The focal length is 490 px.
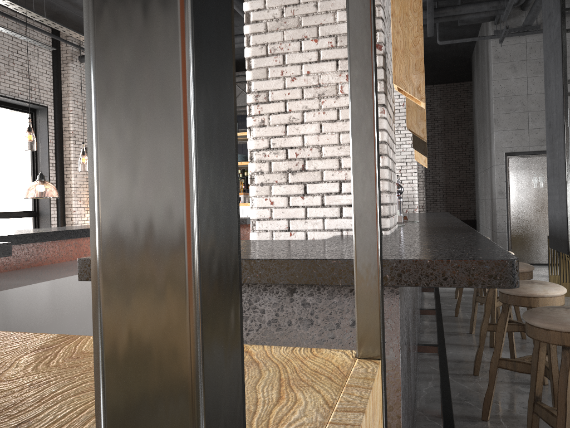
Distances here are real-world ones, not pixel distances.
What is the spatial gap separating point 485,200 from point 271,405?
11.3 m

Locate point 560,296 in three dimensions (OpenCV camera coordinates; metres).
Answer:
(1.43, 0.48, 2.56)

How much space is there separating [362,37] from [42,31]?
9448mm

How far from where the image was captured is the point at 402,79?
2058mm

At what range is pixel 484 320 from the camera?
11.5 feet

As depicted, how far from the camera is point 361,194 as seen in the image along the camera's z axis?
2.33 ft

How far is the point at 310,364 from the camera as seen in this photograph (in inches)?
27.2

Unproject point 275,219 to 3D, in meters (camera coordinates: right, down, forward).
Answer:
(-0.06, 0.09, 2.90)

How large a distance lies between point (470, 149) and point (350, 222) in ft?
46.6

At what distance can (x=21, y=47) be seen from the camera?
30.6 feet

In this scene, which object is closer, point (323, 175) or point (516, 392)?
point (323, 175)

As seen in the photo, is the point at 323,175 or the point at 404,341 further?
the point at 323,175

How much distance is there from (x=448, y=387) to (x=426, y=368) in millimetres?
1085

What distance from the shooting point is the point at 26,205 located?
9.72 meters

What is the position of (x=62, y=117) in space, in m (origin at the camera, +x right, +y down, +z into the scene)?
(-4.59, -1.78, 10.16)

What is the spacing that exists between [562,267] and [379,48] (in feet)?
17.9

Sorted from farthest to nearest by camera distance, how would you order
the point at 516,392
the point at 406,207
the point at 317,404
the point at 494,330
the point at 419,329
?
the point at 406,207
the point at 419,329
the point at 494,330
the point at 516,392
the point at 317,404

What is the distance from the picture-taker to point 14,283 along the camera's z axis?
11.6 feet

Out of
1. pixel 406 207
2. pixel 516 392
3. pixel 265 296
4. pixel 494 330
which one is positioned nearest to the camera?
pixel 265 296

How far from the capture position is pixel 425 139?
129 inches

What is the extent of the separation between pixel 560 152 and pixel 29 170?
9.23 meters

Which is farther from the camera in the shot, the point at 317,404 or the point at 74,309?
the point at 74,309

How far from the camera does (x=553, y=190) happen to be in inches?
228
